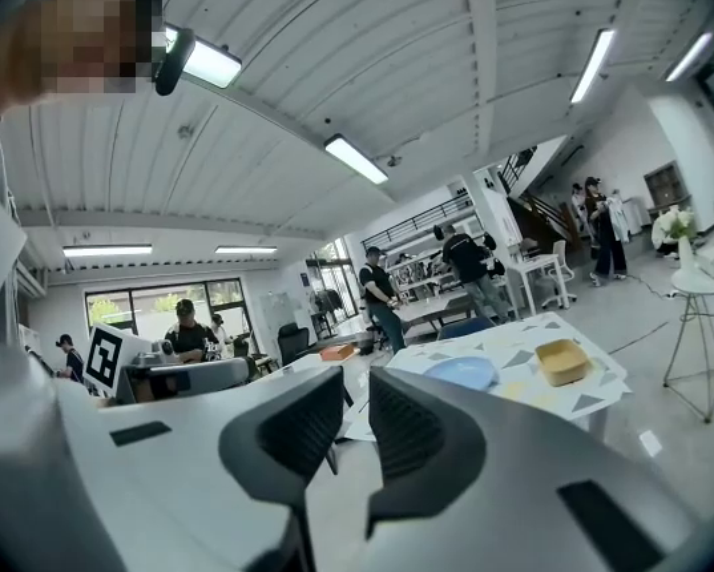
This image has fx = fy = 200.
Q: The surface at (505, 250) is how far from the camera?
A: 2850 mm
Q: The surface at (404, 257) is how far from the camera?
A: 3596 mm
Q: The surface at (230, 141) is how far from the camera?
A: 1466 mm
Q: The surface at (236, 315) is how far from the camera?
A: 4399 mm
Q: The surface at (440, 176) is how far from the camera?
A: 3268 mm
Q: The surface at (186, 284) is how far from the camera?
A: 3684 mm
